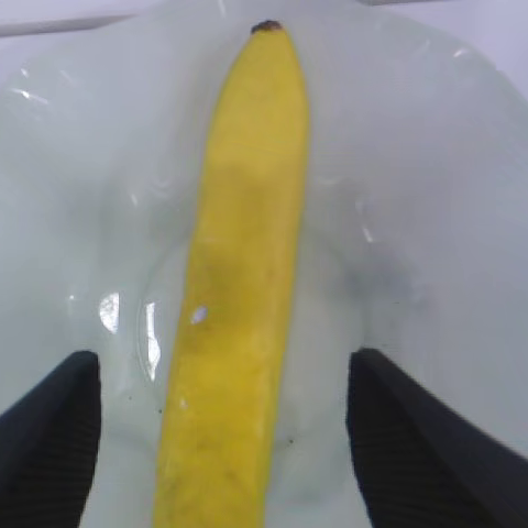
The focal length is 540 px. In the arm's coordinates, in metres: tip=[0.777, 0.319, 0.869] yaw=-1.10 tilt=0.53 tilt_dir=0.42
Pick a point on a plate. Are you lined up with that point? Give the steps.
Plate: pixel (29, 220)
Spot straight below the gripper: (218, 374)
Error right in the image ≈ -0.066 m
Error up in the image ≈ 0.051 m
Image right, in the arm's axes = (cos(yaw), sin(yaw)) = (cos(-1.10), sin(-1.10)) = (0.454, -0.891)
Image up, in the arm's axes = (-sin(yaw), cos(yaw)) = (0.891, 0.454)
Move = error right × image right + error up × image up = -0.066 × (0.454, -0.891) + 0.051 × (0.891, 0.454) = (0.015, 0.082) m
Goal = tip + move = (0.777, 0.319) + (0.015, 0.082) = (0.792, 0.401) m
Distance to move = √(0.015² + 0.082²) = 0.083 m
Lined up (within 0.02 m)? 0.083 ≥ 0.02, so no
